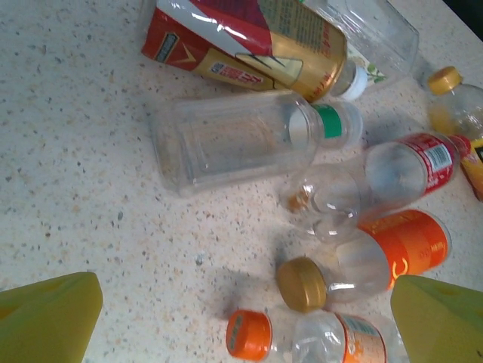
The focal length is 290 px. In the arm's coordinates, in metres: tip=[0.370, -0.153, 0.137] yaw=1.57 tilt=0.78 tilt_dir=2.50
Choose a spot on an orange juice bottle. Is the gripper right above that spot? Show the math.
Orange juice bottle: pixel (456, 102)
Spot straight below the gripper: (154, 251)
Gap right in the picture ≈ 0.325 m
Gap up in the picture ≈ 0.154 m
Picture right, in the arm's axes = (cos(yaw), sin(yaw)) = (cos(1.57), sin(1.57)) = (0.001, 1.000)
Picture up, in the arm's axes = (-sin(yaw), cos(yaw)) = (-1.000, 0.001)
Move = gap right * picture right + gap up * picture up = 0.325 * (0.001, 1.000) + 0.154 * (-1.000, 0.001) = (-0.154, 0.325) m
New position = tip + move = (0.370, -0.153) + (-0.154, 0.325) = (0.216, 0.172) m
Length of the move = sqrt((-0.154)^2 + 0.325^2) = 0.360 m
Lined up (within 0.02 m)? 0.360 >= 0.02, so no
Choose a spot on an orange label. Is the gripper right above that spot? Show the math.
Orange label: pixel (411, 238)
Spot straight below the gripper: (154, 251)
Gap right in the picture ≈ 0.195 m
Gap up in the picture ≈ 0.006 m
Picture right, in the arm's axes = (cos(yaw), sin(yaw)) = (cos(1.57), sin(1.57)) = (0.001, 1.000)
Picture up, in the arm's axes = (-sin(yaw), cos(yaw)) = (-1.000, 0.001)
Move = gap right * picture right + gap up * picture up = 0.195 * (0.001, 1.000) + 0.006 * (-1.000, 0.001) = (-0.006, 0.195) m
New position = tip + move = (0.370, -0.153) + (-0.006, 0.195) = (0.364, 0.042) m
Length of the move = sqrt((-0.006)^2 + 0.195^2) = 0.195 m
Lined up (within 0.02 m)? 0.195 >= 0.02, so no
